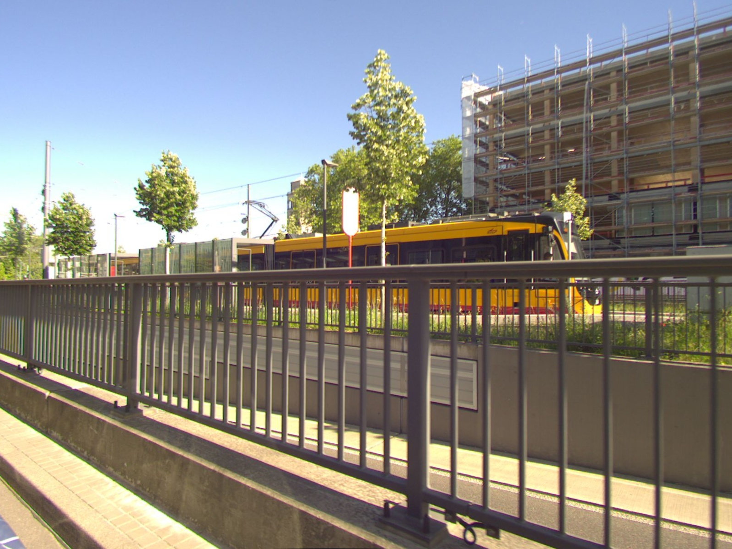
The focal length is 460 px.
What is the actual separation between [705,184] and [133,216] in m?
40.0

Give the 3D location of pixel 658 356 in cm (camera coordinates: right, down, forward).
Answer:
(406, 111, 668)

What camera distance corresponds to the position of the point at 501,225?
14029 millimetres

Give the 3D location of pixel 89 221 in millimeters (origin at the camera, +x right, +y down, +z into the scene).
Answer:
(-14438, -2674, 22891)

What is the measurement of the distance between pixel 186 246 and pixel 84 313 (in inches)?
595

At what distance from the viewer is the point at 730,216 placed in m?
35.5

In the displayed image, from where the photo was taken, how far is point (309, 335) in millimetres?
9947

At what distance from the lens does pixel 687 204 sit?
121ft

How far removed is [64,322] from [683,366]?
702 centimetres

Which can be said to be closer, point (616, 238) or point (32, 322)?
point (32, 322)

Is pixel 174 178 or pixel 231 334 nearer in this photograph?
pixel 231 334

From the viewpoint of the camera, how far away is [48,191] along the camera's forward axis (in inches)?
1031

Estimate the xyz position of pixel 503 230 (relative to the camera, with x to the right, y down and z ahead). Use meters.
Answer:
(4.07, -1.28, 13.92)

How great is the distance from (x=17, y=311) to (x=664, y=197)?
41849 millimetres

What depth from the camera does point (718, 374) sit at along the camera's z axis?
571cm

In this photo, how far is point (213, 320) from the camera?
13.1 metres

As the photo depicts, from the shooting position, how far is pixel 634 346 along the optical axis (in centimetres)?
669

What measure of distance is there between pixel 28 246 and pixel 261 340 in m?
27.3

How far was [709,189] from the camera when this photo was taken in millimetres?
36419

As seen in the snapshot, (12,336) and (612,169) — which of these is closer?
(12,336)

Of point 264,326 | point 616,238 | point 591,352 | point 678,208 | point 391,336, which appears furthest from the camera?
point 616,238

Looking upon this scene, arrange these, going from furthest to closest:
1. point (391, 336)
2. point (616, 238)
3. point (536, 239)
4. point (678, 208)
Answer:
1. point (616, 238)
2. point (678, 208)
3. point (536, 239)
4. point (391, 336)

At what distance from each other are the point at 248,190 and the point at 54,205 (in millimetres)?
17140
